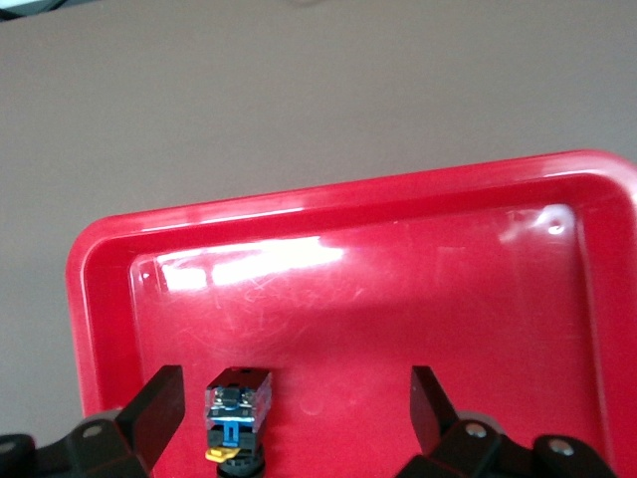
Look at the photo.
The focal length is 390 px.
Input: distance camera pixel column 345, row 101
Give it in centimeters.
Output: About 24.1 centimeters
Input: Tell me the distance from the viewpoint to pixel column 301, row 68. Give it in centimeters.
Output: About 24.4 centimeters
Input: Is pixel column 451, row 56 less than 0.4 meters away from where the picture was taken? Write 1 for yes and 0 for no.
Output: 1
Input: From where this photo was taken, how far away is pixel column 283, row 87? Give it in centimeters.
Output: About 24.6 centimeters
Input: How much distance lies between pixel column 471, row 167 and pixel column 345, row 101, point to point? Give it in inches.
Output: About 3.5 inches
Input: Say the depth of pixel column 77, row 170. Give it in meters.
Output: About 0.264 meters
